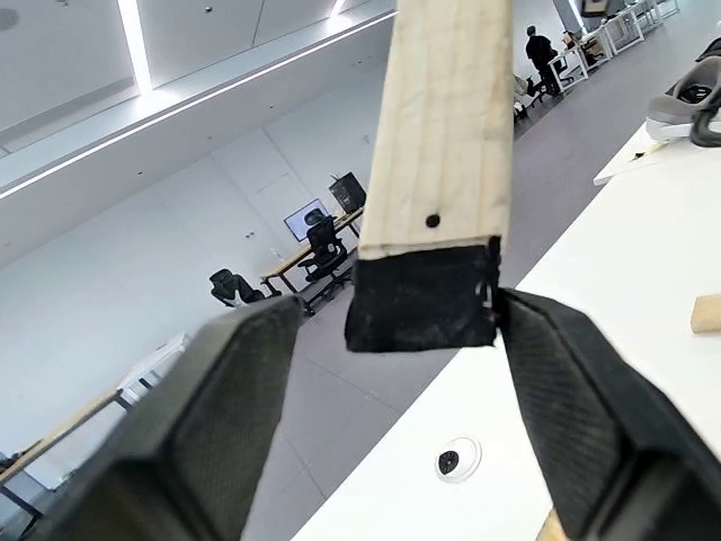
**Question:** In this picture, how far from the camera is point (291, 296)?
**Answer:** Point (291, 296) is at a depth of 103 millimetres.

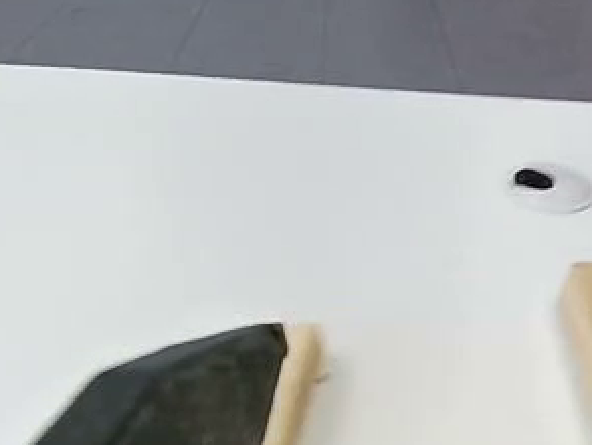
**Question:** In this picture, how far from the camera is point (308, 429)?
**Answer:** Point (308, 429) is at a depth of 252 millimetres.

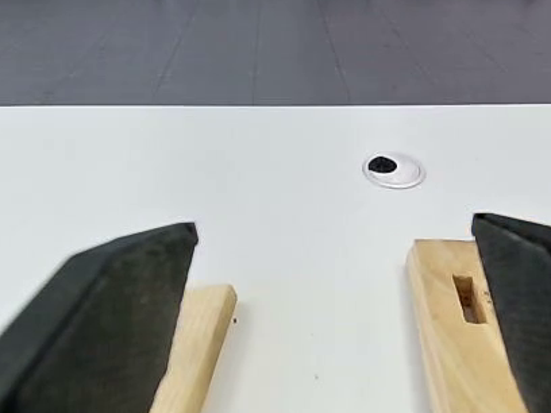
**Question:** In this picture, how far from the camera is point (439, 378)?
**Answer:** Point (439, 378) is at a depth of 216 millimetres.

